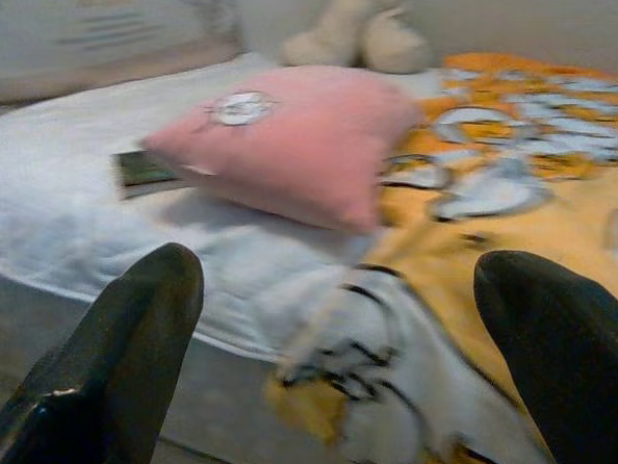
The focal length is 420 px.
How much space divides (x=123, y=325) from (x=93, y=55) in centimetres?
117.1

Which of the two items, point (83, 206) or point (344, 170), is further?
point (83, 206)

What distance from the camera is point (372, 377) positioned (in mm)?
375

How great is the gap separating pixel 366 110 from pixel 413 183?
113mm

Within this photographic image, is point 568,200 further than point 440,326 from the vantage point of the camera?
Yes

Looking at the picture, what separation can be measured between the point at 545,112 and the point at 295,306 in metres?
0.708

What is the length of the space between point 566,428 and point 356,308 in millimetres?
312

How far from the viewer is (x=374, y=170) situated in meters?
0.459

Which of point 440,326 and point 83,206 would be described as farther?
point 83,206

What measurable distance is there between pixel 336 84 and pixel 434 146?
20.4 centimetres

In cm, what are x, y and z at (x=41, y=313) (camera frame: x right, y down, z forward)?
(-33.4, 10.2, 52.6)

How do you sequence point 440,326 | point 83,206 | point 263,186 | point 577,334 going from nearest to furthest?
point 577,334 < point 440,326 < point 263,186 < point 83,206

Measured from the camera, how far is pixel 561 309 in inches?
2.88

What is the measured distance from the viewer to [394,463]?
1.266ft

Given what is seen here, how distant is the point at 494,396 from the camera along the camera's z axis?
35.3 centimetres

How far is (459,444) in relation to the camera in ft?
1.183

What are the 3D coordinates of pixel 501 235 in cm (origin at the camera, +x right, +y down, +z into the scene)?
(16.6, 0.3, 36.4)

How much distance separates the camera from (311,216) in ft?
1.399

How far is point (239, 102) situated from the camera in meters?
0.490

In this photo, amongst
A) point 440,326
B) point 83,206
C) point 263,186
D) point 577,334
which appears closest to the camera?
point 577,334

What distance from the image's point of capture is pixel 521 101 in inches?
35.25

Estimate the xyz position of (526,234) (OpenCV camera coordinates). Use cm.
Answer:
(18.5, 0.2, 35.8)

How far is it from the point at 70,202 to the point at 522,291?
1.922 feet
